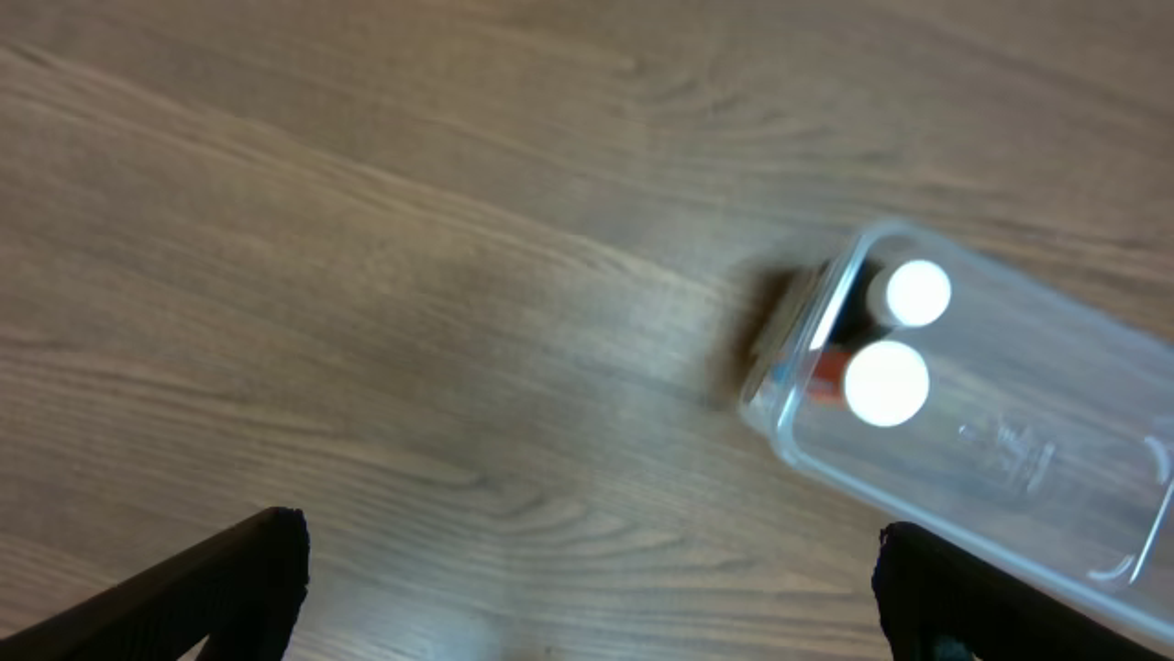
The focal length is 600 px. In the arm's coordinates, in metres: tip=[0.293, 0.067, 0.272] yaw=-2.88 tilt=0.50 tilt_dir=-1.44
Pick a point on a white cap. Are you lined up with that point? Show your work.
White cap: pixel (886, 375)
Spot straight below the gripper: (555, 403)
Offset right in the image ~ 0.141 m
Offset up in the image ~ 0.024 m
Image right, in the arm's axes = (cos(yaw), sin(yaw)) = (cos(-2.88), sin(-2.88)) = (-0.966, -0.259)
Image up, in the arm's axes = (-sin(yaw), cos(yaw)) = (0.259, -0.966)
Move = offset right * image right + offset up * image up = 0.141 * (-0.966, -0.259) + 0.024 * (0.259, -0.966) = (-0.130, -0.060) m
New position = tip + move = (0.293, 0.067) + (-0.130, -0.060) = (0.163, 0.007) m
Length of the move = sqrt((-0.130)**2 + (-0.060)**2) = 0.143 m
Lined up (within 0.02 m)? 0.143 >= 0.02, so no
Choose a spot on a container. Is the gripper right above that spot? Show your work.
Container: pixel (1020, 461)
Spot straight below the gripper: (555, 403)
Offset right in the image ~ 0.310 m
Offset up in the image ~ -0.035 m
Image right, in the arm's axes = (cos(yaw), sin(yaw)) = (cos(-2.88), sin(-2.88)) = (-0.966, -0.259)
Image up, in the arm's axes = (-sin(yaw), cos(yaw)) = (0.259, -0.966)
Move = offset right * image right + offset up * image up = 0.310 * (-0.966, -0.259) + (-0.035) * (0.259, -0.966) = (-0.309, -0.046) m
New position = tip + move = (0.293, 0.067) + (-0.309, -0.046) = (-0.016, 0.021) m
Length of the move = sqrt((-0.309)**2 + (-0.046)**2) = 0.312 m
Lined up (within 0.02 m)? 0.312 >= 0.02, so no
